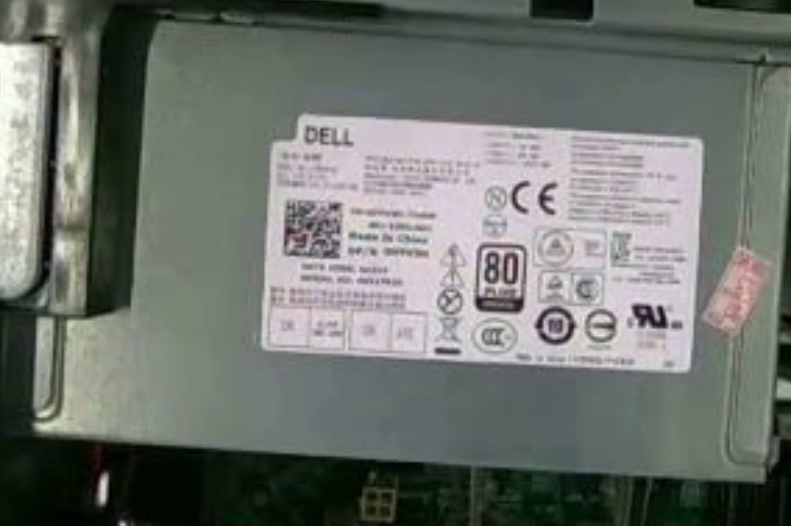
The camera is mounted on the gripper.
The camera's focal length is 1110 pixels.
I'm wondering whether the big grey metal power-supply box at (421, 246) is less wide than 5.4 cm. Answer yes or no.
no

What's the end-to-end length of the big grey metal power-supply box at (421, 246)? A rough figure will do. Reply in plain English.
Looks like 11 cm.

